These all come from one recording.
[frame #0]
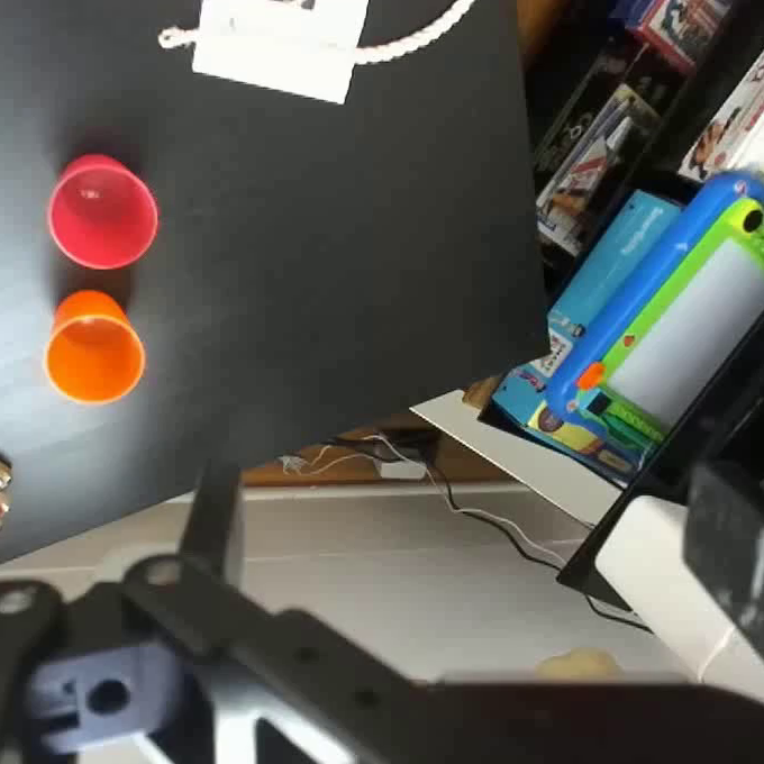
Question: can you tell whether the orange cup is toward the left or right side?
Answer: left

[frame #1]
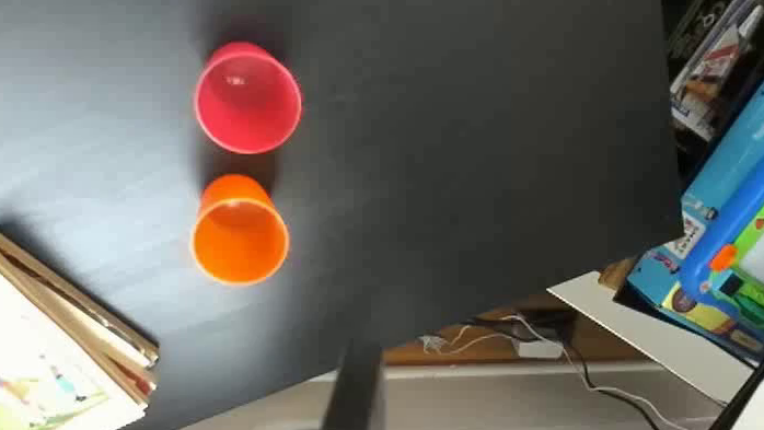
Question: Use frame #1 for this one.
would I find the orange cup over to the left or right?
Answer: left

